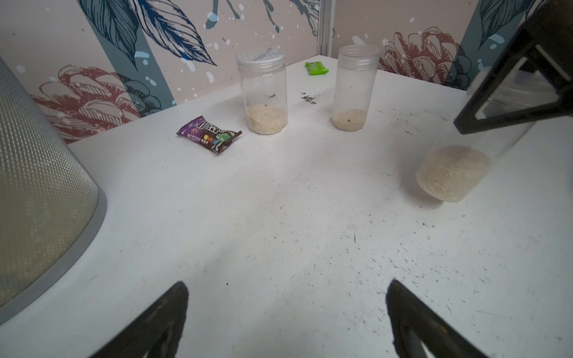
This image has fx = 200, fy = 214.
In this image, the depth of the little rice at pixel (266, 119) is roughly 36.9 cm.
